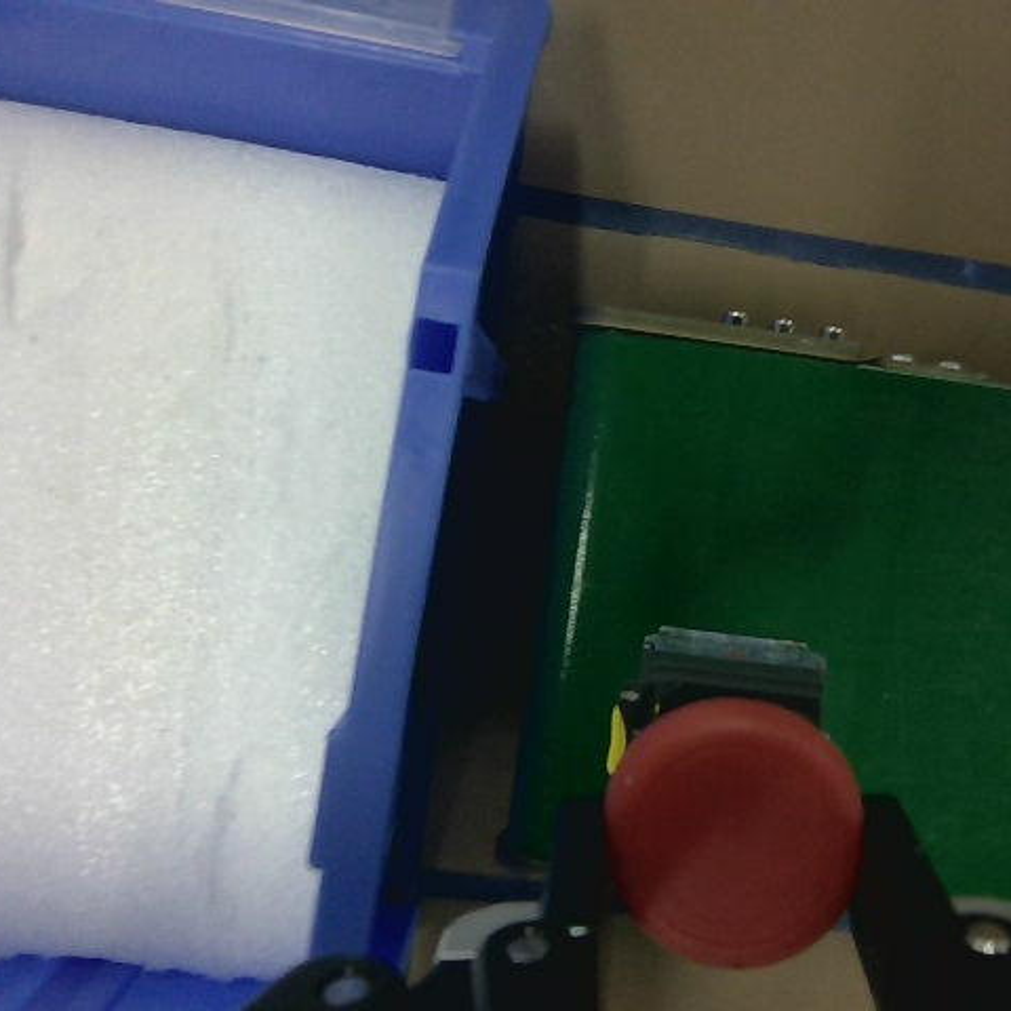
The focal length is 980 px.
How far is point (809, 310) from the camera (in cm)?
34.4
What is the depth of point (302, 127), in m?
0.285
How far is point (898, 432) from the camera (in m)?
0.278
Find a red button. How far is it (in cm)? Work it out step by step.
Location: (736, 811)
Edges: (734, 700), (734, 965)
Span in pixels = 965 - 700 = 265 px
Physical span: about 3.9 cm
Depth = focal length * physical span / span in pixels = 980 * 3.9 / 265 = 14.4 cm
